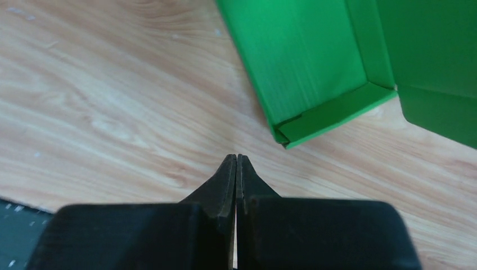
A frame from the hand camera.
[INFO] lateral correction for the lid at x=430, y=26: right
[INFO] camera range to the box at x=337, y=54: 16.4cm
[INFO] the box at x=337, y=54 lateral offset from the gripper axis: 7.5cm to the right
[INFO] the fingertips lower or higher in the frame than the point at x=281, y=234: higher
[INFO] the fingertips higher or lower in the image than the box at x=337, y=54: lower
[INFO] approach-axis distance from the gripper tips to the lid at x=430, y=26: 2.8cm
